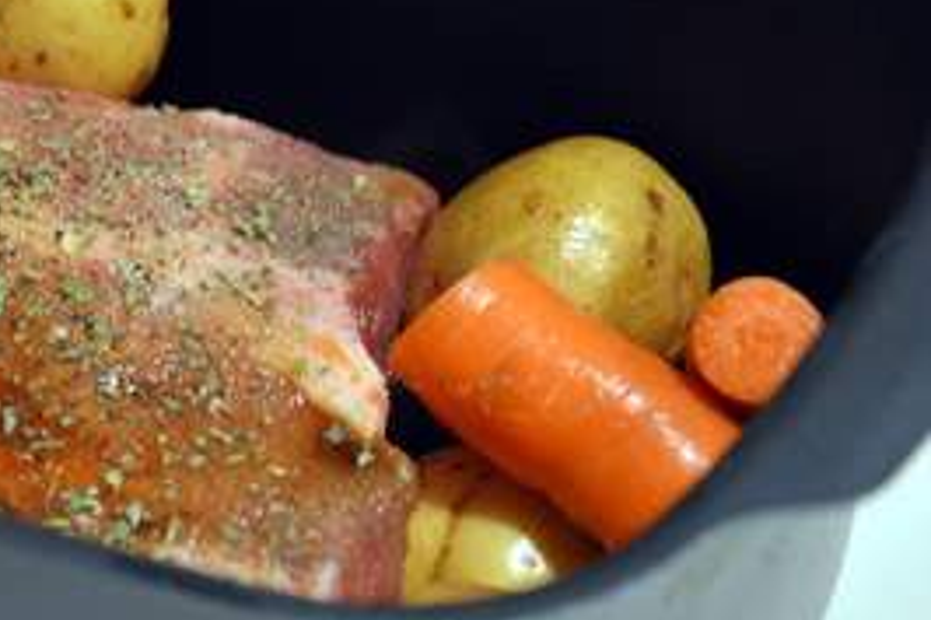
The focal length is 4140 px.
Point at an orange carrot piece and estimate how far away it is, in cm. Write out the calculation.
Location: (561, 401)
Endpoints: (421, 313), (694, 485)
Size in the image = √((694 - 421)² + (485 - 313)²) = 323 px
Actual size ≈ 6.2 cm
Distance from the camera = focal length × actual size / size in the image = 4140 × 6.2 / 323 = 79.5 cm
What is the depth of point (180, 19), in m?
0.938
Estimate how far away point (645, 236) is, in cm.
84.7
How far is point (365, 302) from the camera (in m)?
0.832
